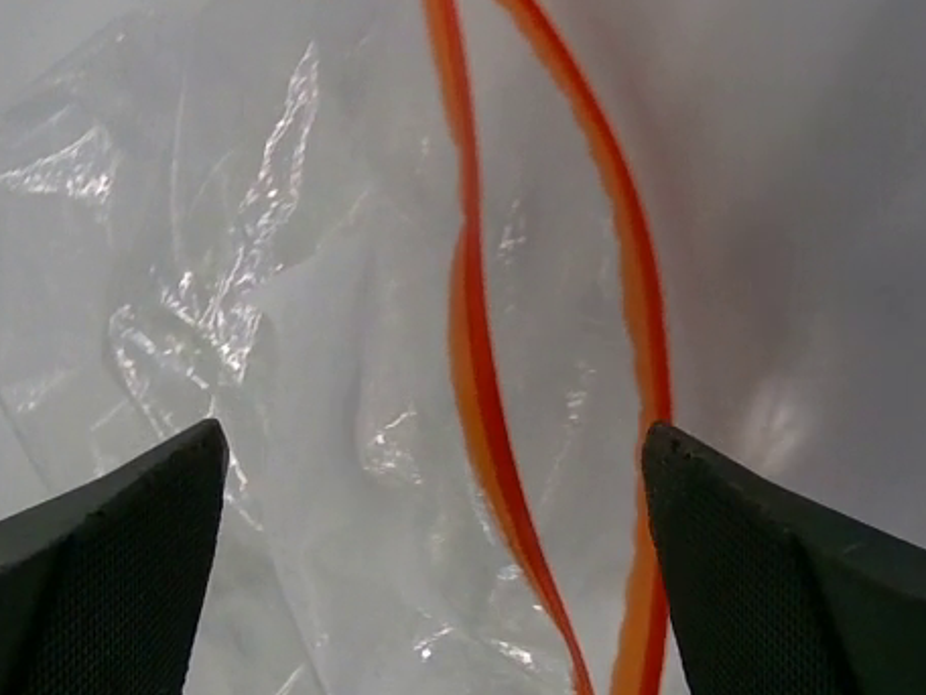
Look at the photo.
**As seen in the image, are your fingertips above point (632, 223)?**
No.

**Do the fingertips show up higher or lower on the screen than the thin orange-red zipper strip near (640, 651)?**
The fingertips are higher in the image.

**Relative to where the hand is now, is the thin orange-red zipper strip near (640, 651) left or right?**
Should be right.

